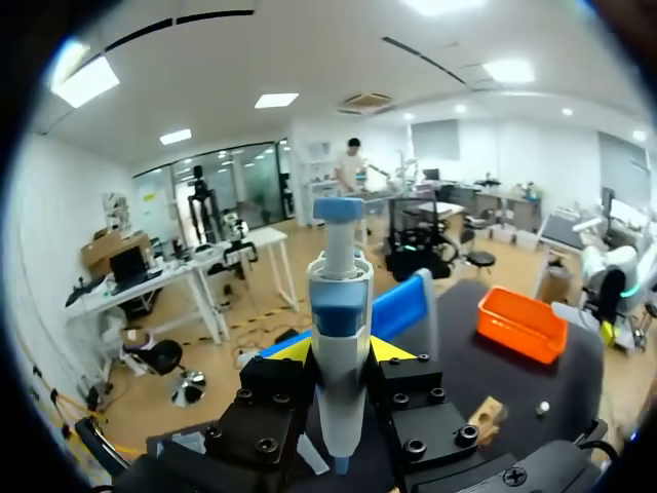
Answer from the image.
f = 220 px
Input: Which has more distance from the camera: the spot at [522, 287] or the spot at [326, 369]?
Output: The spot at [522, 287].
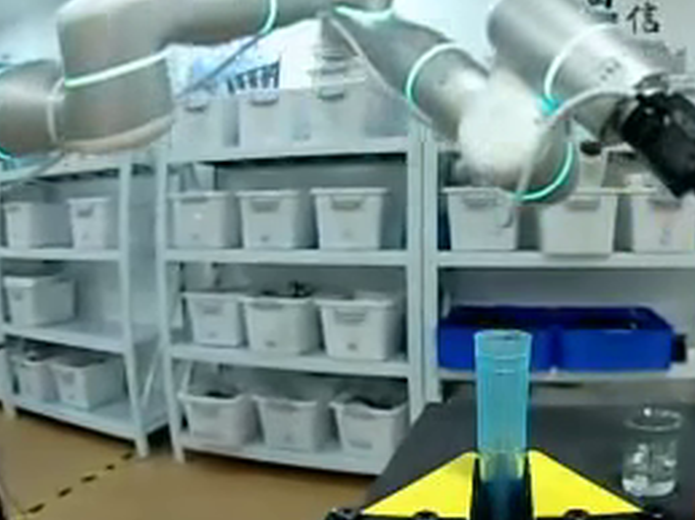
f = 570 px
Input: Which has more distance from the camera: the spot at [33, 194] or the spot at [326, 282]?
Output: The spot at [33, 194].
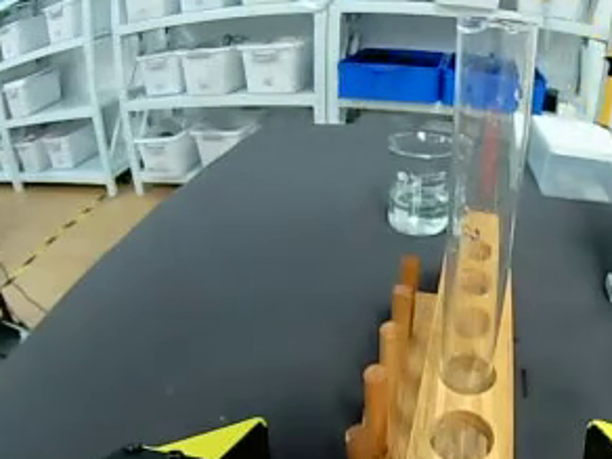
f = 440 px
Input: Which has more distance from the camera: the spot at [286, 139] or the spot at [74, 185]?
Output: The spot at [74, 185].
